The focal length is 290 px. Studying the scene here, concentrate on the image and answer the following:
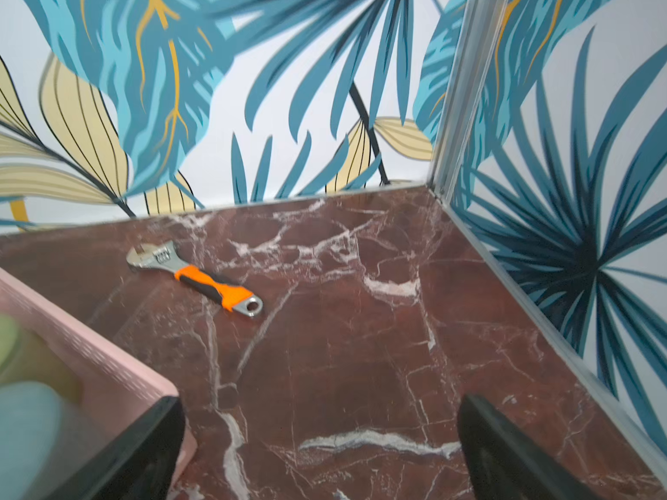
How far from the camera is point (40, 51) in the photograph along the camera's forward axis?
0.32 meters

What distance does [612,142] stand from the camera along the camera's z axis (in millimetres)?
280

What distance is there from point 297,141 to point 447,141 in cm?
24.7

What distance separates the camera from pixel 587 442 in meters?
0.24

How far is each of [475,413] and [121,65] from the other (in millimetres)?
479

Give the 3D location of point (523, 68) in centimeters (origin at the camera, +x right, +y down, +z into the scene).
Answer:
(22.9, -20.6, 36.1)

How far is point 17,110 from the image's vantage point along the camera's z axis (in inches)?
13.63

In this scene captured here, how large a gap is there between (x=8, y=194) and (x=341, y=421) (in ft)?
1.81

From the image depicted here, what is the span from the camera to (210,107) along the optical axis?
398mm

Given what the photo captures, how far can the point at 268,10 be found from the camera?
1.150 ft

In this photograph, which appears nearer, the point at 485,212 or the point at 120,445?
the point at 120,445

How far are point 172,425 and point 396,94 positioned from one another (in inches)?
18.63

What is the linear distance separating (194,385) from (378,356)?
172 mm

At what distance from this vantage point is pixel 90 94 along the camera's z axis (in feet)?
1.17

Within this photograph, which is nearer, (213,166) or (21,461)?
(21,461)

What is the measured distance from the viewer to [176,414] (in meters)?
0.09

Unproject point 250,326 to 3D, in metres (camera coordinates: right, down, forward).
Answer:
(-0.088, 0.075, 0.304)

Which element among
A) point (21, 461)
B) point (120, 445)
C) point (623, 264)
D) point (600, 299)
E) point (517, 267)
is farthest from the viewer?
point (517, 267)

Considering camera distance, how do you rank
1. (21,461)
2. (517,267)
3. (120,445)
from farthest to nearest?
1. (517,267)
2. (21,461)
3. (120,445)

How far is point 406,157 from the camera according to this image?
0.51 m

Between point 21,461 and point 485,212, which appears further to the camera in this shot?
point 485,212

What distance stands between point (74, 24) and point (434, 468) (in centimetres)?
55.1

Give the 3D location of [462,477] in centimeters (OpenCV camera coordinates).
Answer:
(9.4, 15.6, 22.2)
